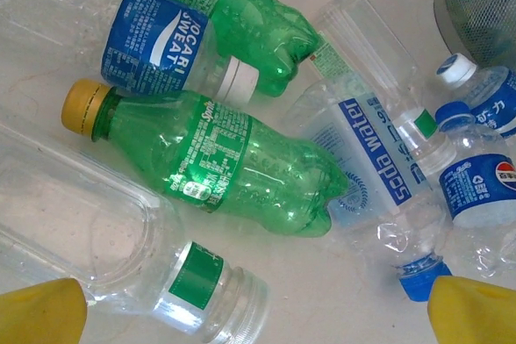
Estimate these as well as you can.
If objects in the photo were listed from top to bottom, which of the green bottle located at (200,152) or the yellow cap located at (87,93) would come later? the green bottle
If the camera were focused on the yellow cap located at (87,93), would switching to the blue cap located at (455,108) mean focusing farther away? yes
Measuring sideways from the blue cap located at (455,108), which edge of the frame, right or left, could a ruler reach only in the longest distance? left
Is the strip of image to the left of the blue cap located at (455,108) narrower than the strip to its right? no
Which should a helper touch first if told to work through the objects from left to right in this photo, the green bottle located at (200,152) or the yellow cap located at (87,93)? the yellow cap
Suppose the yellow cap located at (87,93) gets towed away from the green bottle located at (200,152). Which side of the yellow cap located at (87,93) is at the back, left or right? right
